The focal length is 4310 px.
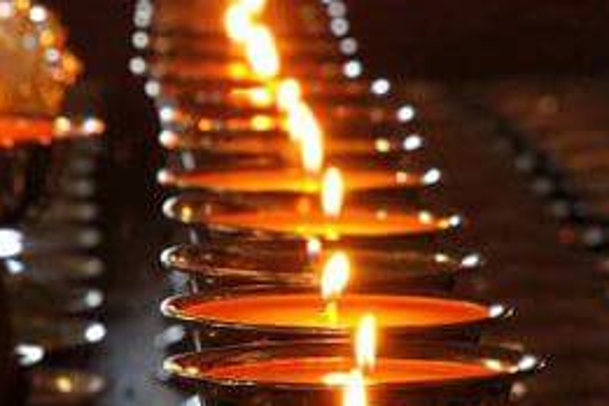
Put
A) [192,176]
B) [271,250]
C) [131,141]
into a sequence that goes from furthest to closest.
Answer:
[131,141], [192,176], [271,250]

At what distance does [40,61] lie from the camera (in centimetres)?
591

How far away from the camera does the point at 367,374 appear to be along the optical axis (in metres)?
2.37

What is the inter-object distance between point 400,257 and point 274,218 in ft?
1.17

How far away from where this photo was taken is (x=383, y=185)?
130 inches

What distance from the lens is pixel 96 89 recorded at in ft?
26.2

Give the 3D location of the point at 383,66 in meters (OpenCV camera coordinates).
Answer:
(0.15, -0.27, 8.42)

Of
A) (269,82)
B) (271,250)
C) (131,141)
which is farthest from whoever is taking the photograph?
(131,141)

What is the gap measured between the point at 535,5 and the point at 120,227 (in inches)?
106

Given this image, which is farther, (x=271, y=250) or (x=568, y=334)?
(x=568, y=334)

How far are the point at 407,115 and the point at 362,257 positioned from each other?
123 cm

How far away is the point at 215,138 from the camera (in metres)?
3.82

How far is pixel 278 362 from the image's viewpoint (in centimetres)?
245

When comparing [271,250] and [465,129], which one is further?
[465,129]

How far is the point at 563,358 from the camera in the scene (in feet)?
12.5

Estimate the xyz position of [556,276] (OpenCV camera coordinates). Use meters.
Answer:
(0.26, 0.07, 4.36)

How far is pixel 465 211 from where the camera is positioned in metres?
5.07

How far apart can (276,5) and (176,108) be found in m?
1.79

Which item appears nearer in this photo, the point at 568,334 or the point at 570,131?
the point at 568,334

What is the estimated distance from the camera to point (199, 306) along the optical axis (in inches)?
104

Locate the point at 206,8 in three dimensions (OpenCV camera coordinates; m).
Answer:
(-0.14, -0.28, 6.17)

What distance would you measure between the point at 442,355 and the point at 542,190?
134 inches

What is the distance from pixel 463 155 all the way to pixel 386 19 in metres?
2.57
